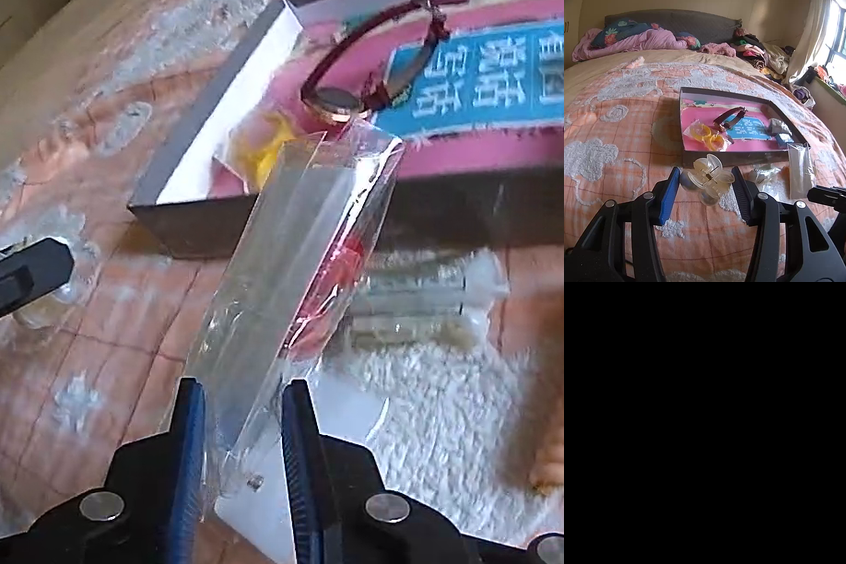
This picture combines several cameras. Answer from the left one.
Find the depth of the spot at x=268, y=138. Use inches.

The spot at x=268, y=138 sits about 11.5 in away.

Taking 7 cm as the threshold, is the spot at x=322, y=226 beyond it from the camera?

Yes

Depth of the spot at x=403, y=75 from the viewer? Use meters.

The spot at x=403, y=75 sits about 0.276 m away.

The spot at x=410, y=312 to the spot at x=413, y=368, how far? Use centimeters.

Somewhere around 2.0 cm.

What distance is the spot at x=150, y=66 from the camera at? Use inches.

21.6 in from the camera.

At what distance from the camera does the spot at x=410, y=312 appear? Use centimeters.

That's 19.1 cm.

